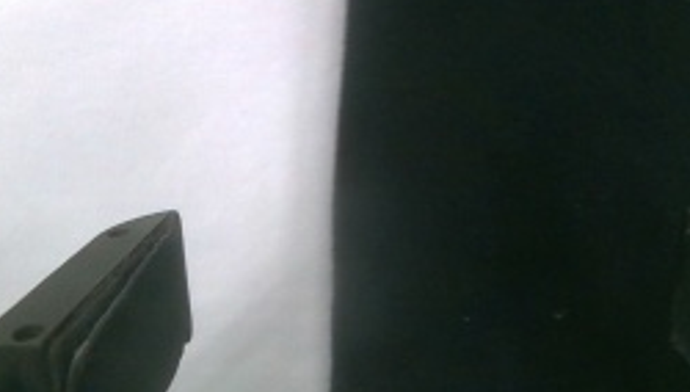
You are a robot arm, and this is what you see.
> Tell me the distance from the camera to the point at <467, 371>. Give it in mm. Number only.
139
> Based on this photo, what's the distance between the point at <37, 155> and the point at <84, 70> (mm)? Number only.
28
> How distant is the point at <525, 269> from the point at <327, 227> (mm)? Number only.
54
